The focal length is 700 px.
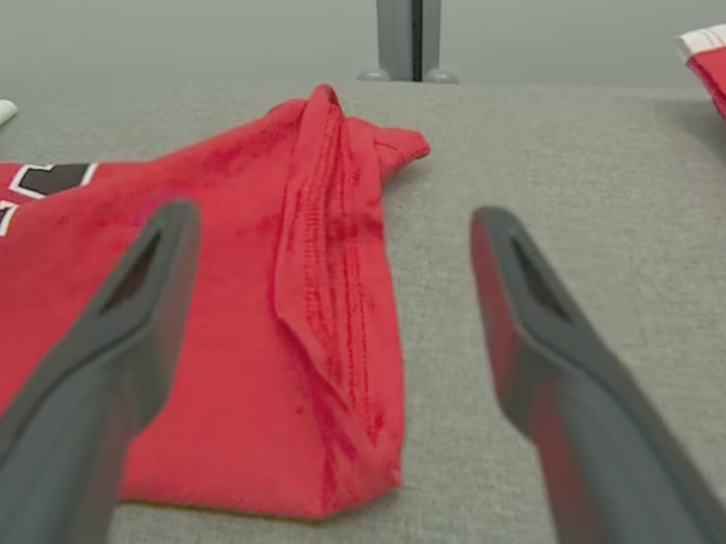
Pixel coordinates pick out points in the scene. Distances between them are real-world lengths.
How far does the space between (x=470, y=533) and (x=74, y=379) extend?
0.463ft

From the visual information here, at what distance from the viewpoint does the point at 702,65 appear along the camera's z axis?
339mm

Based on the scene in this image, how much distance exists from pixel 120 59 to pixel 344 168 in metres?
0.599

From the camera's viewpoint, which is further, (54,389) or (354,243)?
(354,243)

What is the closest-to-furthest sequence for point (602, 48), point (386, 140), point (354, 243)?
1. point (354, 243)
2. point (386, 140)
3. point (602, 48)

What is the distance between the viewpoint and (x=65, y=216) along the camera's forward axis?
254 mm

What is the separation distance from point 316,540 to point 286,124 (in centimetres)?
17.6

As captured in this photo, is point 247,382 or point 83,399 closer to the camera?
point 83,399

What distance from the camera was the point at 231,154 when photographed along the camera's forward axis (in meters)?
0.287

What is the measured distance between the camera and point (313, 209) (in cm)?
26.7

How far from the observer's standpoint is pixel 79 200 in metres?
0.257

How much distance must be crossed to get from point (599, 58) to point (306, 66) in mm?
307

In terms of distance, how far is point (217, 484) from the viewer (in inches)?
7.70

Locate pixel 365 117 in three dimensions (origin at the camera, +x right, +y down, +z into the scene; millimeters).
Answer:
(1, -88, 381)

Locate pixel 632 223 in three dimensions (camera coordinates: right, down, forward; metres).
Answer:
(0.110, -0.021, 0.285)

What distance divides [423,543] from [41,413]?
13.9 cm

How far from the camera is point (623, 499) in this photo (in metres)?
0.067

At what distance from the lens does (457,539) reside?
18.9cm

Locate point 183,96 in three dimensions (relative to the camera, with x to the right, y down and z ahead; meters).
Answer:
(-0.113, -0.111, 0.417)

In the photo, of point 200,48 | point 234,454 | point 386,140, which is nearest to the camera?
point 234,454

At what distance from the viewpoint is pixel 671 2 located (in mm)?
629

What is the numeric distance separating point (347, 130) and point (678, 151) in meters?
0.165

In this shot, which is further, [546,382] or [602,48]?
[602,48]
